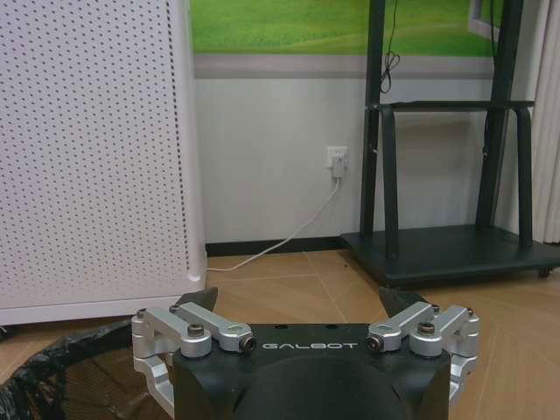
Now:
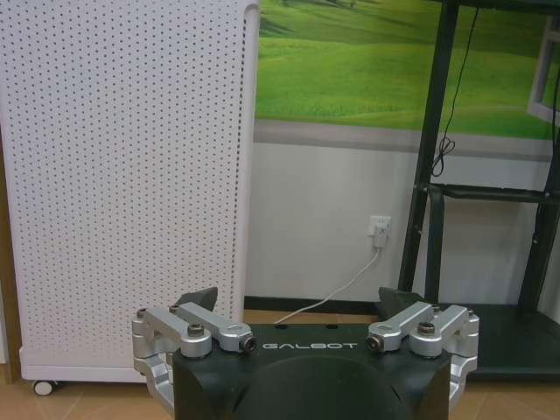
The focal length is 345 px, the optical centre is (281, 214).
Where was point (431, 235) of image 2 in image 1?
[385, 149]
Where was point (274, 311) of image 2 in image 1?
[240, 255]
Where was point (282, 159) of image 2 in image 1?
[230, 95]
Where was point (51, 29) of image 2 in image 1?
out of view
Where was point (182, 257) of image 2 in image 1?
[124, 174]
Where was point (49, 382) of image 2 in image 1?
out of view
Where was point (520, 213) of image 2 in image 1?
[470, 132]
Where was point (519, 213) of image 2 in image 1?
[469, 132]
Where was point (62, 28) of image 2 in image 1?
out of view
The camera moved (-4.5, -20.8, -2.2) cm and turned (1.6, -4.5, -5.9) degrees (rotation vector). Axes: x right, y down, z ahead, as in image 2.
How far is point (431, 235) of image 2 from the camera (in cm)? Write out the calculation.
In image 1: (385, 149)
Lens distortion: small
Without the rotation = (385, 149) rotated by (-1.6, 4.5, 5.9) degrees = (421, 170)
Shift in y = 170 - 235 = -65 px
Pixels from centre = 170 - 214 = -44 px
Depth = (focal length * move down - pixels from centre * move ahead) / shift = (345 * (-20.8) - (-44) * (-2.2)) / (-65) = (-7176 - 96.8) / (-65) = -7272.8 / (-65) = 111.9 cm
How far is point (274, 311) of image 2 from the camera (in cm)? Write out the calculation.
In image 1: (240, 255)
Lens distortion: small
Without the rotation = (240, 255) rotated by (-1.6, 4.5, 5.9) degrees = (263, 261)
Shift in y = 261 - 311 = -50 px
Pixels from centre = 261 - 214 = 47 px
Depth = (focal length * move down - pixels from centre * move ahead) / shift = (345 * (-20.8) - 47 * (-2.2)) / (-50) = (-7176 - (-103.4)) / (-50) = -7072.6 / (-50) = 141.5 cm
